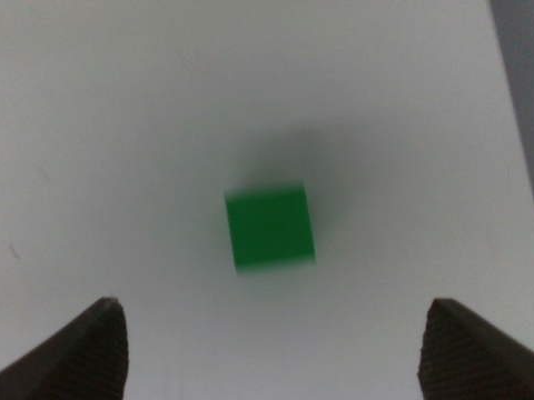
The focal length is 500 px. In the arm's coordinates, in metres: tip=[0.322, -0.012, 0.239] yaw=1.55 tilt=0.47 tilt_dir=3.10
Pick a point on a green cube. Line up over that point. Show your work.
Green cube: pixel (269, 228)
Going straight down, the gripper lands at: (252, 289)
Gap right in the image ≈ 0.010 m
Gap up in the image ≈ 0.038 m
Image right, in the arm's axes = (cos(yaw), sin(yaw)) = (cos(1.55), sin(1.55)) = (0.021, 1.000)
Image up, in the arm's axes = (-sin(yaw), cos(yaw)) = (-1.000, 0.021)
Move = gap right · image right + gap up · image up = 0.010 · (0.021, 1.000) + 0.038 · (-1.000, 0.021) = (-0.038, 0.011) m
New position = tip + move = (0.322, -0.012) + (-0.038, 0.011) = (0.284, -0.001) m
Distance to move = √((-0.038)² + 0.011²) = 0.040 m
Lined up to begin with (within 0.02 m)? 0.040 ≥ 0.02, so no
